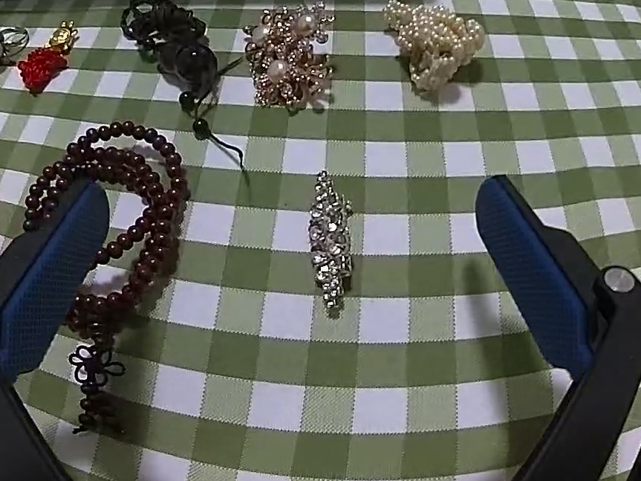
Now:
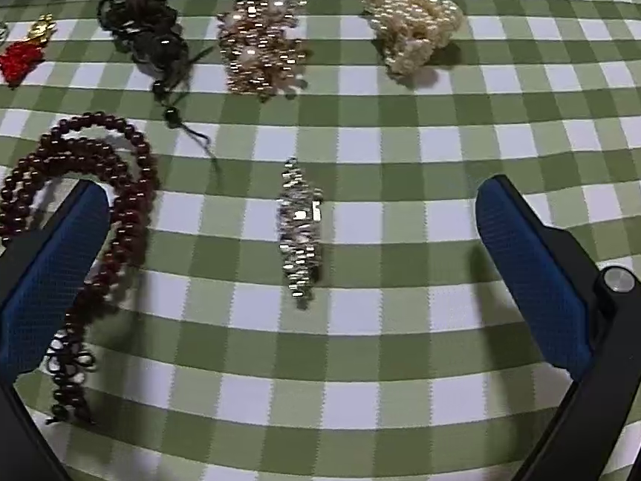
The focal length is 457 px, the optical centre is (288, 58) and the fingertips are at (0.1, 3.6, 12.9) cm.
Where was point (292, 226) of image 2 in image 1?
[324, 238]
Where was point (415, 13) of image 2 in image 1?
[441, 32]
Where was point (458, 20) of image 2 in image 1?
[481, 39]
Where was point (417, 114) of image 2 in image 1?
[442, 129]
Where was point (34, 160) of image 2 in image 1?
[61, 168]
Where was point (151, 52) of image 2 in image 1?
[180, 63]
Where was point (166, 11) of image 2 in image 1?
[193, 22]
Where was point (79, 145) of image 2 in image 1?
[108, 154]
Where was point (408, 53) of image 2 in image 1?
[434, 70]
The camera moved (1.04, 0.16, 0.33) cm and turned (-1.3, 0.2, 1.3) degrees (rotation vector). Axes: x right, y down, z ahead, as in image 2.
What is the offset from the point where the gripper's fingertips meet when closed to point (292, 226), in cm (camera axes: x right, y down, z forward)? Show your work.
Match in image 1: (324, 238)
Lens distortion: too large to triangulate
Depth by eye ≈ 13.4 cm
Right of the camera ≈ 0.1 cm
Down from the camera ≈ 5.2 cm
From the fingertips = (right, down, depth) − fingertips = (0.1, 5.2, 13.4) − (0.1, 3.6, 12.9) = (0.0, 1.6, 0.5) cm
Between the fingers? maybe
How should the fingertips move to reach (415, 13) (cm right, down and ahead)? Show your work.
Match in image 1: (441, 32)
Lens distortion: too large to triangulate
Depth by eye ≈ 16.0 cm
Right of the camera ≈ 4.6 cm
Down from the camera ≈ -1.6 cm
From the fingertips = (right, down, depth) − fingertips = (4.6, -1.6, 16.0) − (0.1, 3.6, 12.9) = (4.5, -5.2, 3.1) cm
Between the fingers? no
